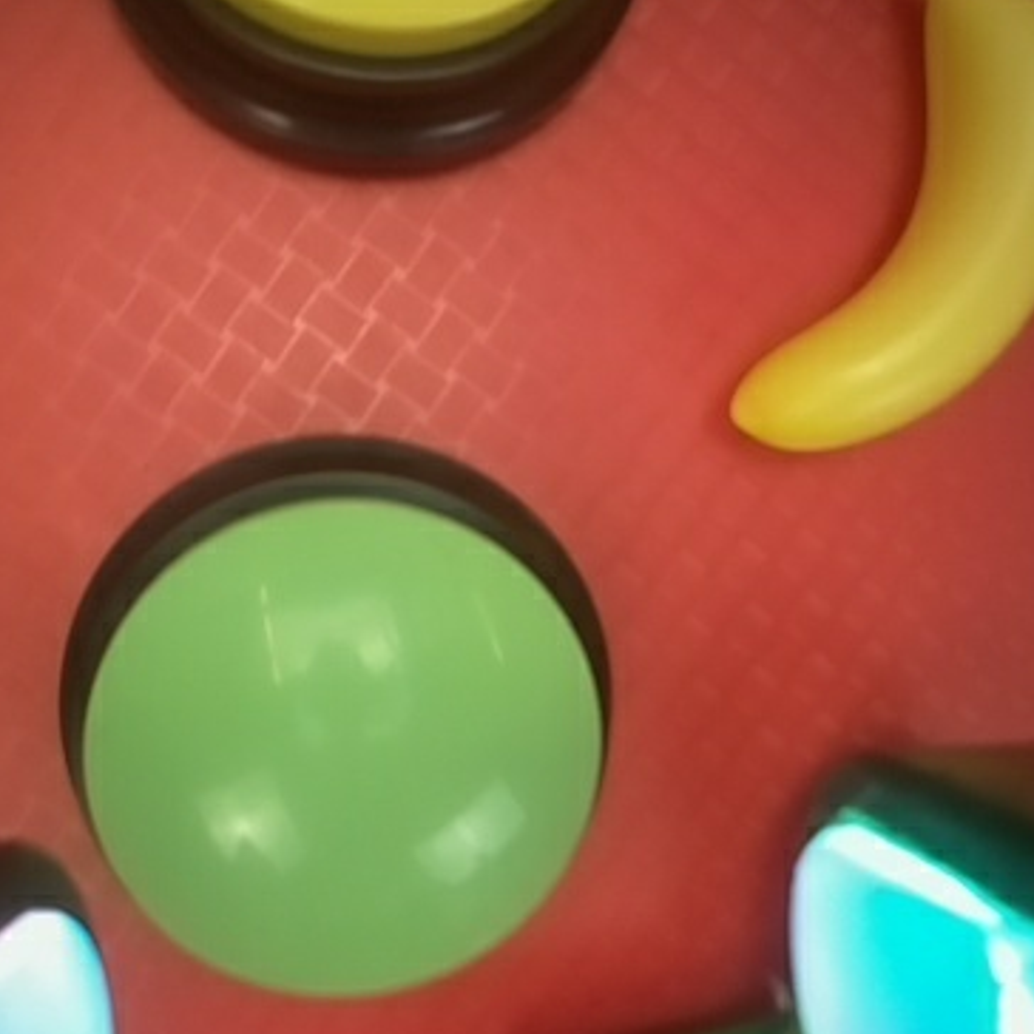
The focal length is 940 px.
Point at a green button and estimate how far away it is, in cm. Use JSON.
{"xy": [345, 722], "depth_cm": 12.2}
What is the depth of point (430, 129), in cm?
13.8
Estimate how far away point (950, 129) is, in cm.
14.3
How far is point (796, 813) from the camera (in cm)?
17.6
